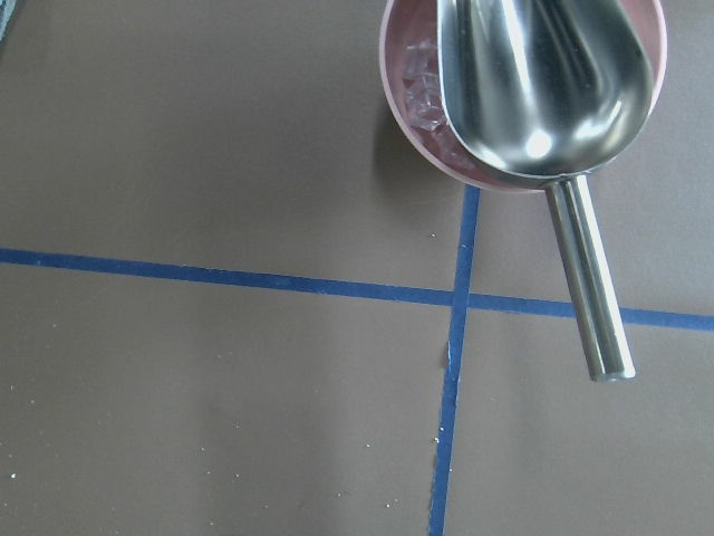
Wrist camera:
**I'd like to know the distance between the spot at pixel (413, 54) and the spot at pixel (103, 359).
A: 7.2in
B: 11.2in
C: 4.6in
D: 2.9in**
B: 11.2in

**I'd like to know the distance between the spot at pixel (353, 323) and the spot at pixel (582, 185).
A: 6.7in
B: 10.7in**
A: 6.7in

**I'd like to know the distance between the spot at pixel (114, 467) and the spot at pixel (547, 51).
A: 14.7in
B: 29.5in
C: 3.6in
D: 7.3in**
A: 14.7in

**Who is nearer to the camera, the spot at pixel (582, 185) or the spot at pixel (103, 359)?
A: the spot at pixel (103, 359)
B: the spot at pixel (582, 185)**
B: the spot at pixel (582, 185)

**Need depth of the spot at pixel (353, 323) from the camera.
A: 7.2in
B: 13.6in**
B: 13.6in

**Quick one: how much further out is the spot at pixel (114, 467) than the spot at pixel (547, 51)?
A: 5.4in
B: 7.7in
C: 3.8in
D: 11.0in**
C: 3.8in

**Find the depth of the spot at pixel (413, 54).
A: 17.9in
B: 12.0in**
B: 12.0in

